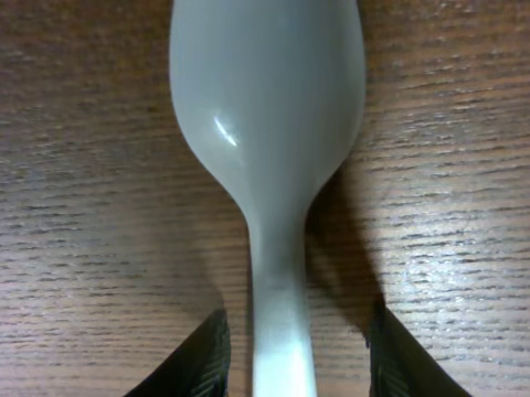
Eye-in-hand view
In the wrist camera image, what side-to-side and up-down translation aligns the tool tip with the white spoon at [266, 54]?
left 4 mm, up 68 mm
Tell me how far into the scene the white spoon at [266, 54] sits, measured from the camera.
62 mm
